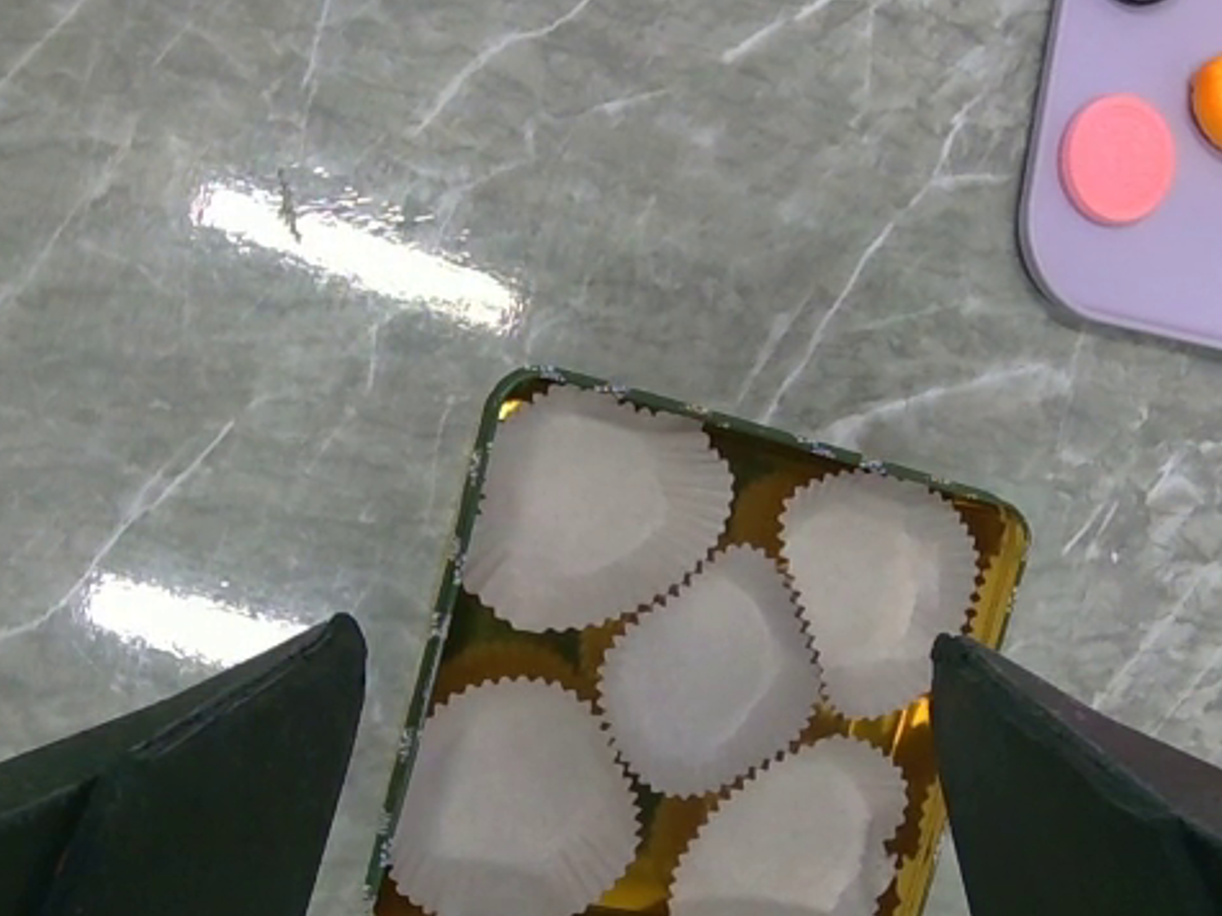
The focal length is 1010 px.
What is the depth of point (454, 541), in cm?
28.2
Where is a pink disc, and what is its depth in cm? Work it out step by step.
Position in the image: (1117, 158)
Opposite edges: (1117, 96), (1117, 222)
Apparent span = 222 - 96 = 126 px
Physical span ~ 4.4 cm
Depth = focal length * physical span / apparent span = 1010 * 4.4 / 126 = 35.3 cm
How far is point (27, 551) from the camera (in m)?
0.298
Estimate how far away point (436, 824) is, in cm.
31.8
